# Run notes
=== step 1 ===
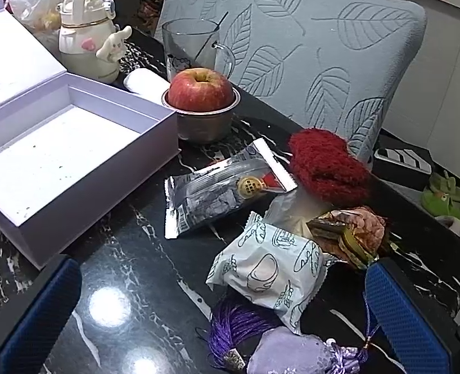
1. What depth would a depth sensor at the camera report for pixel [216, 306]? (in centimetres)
Around 27.0 centimeters
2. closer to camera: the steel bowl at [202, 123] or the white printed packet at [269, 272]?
The white printed packet
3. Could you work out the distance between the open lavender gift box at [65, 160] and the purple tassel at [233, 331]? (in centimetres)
Around 28.7 centimeters
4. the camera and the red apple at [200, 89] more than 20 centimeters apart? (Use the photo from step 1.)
Yes
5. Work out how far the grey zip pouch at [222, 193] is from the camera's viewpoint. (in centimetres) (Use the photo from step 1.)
Around 31.7 centimeters
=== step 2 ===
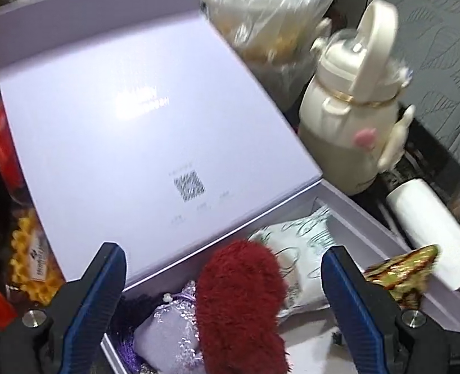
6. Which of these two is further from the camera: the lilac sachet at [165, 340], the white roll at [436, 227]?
The white roll
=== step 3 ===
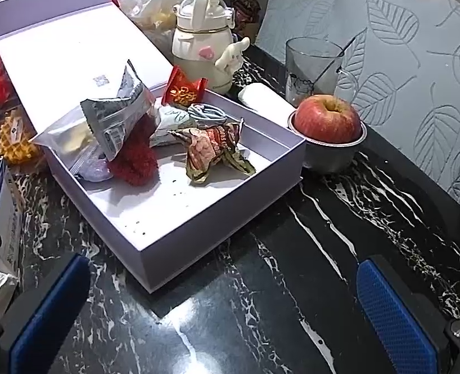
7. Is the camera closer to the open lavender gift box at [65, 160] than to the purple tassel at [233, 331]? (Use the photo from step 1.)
No
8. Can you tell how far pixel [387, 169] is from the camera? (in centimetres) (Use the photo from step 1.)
Around 147.4 centimeters
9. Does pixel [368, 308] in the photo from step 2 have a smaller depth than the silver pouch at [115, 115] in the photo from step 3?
Yes
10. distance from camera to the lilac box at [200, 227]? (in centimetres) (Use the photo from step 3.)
Around 29.6 centimeters
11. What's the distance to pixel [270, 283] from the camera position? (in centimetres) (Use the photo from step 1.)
Around 24.6 centimeters
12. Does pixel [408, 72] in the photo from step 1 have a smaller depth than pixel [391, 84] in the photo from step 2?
No
